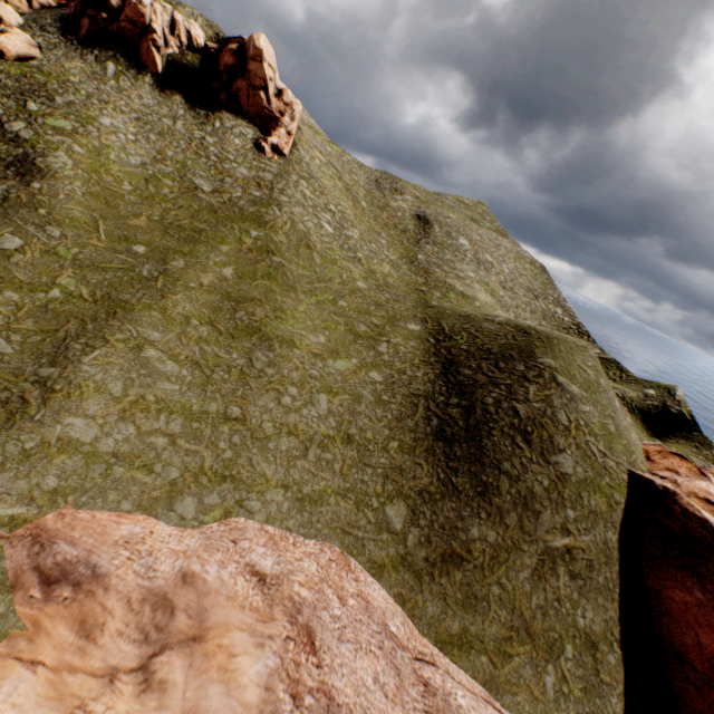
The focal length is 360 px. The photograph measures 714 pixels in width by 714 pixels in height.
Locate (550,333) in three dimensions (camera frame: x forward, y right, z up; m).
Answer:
(28.27, 15.33, 1.90)

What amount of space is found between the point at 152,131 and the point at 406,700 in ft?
145

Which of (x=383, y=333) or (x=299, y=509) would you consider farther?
(x=383, y=333)

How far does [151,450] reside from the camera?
16.3m

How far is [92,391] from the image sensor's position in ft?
54.6

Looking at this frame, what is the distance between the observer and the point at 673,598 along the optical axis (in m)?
19.5

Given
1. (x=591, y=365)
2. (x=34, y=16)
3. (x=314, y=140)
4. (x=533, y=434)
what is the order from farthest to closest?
(x=314, y=140)
(x=34, y=16)
(x=591, y=365)
(x=533, y=434)

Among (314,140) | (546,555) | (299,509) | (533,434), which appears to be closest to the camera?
(299,509)

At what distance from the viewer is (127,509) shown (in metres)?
14.5

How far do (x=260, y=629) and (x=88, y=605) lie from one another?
584 cm

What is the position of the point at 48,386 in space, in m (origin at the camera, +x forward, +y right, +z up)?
(16.28, -14.07, -1.35)

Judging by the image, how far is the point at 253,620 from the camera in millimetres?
13000

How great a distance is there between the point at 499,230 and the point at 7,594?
80838 millimetres

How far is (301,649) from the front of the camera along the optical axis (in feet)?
41.9

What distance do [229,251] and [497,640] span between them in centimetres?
2897

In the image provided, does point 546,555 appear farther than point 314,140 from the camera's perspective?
No

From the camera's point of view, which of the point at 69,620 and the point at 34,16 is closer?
the point at 69,620

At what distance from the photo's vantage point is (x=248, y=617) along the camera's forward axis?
513 inches

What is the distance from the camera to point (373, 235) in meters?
43.4

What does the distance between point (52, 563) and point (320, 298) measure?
21512 mm

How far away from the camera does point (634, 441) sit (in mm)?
26578

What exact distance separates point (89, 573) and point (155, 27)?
46731mm

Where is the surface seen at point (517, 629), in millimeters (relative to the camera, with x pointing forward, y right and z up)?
(16969, 7609, -12965)
